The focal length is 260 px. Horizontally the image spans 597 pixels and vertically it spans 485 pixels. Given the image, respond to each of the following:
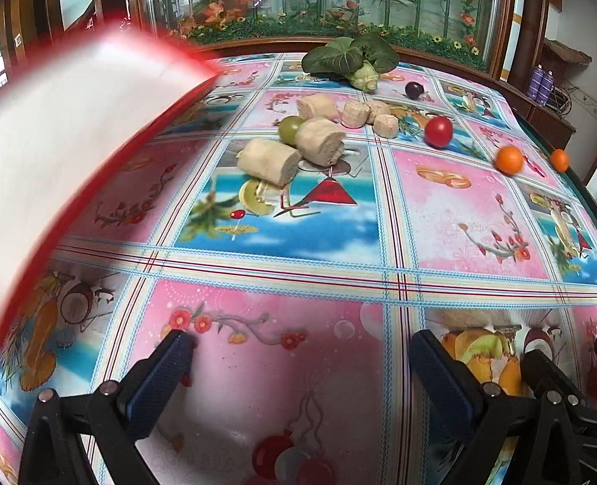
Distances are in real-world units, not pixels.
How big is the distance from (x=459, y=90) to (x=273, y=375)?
525 millimetres

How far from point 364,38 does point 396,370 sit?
408 mm

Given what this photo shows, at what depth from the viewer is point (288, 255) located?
14.0 centimetres

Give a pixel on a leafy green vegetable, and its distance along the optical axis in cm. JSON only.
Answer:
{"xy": [350, 60], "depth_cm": 29.4}

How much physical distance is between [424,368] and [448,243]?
3.46 inches

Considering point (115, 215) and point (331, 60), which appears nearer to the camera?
point (115, 215)

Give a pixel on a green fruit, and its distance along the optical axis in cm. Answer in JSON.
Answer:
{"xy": [289, 129], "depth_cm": 18.8}

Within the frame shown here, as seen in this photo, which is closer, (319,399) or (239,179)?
(319,399)

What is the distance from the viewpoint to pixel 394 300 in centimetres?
12.2

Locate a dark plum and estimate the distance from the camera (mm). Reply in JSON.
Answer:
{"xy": [414, 89], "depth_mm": 301}

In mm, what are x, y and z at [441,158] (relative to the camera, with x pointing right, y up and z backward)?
(132, 80, -209)

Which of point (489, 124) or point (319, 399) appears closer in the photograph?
point (319, 399)

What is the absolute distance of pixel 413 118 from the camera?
0.267m

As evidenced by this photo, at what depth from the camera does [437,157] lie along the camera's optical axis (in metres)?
0.210

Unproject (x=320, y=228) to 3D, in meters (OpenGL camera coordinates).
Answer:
(0.013, 0.008, -0.152)

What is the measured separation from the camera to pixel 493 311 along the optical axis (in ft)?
0.377

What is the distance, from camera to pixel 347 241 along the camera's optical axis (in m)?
0.146

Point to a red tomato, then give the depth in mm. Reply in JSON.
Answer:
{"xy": [439, 131], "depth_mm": 204}

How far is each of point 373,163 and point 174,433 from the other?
21.7 cm

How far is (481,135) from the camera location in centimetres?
26.3

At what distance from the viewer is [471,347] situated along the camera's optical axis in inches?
4.06
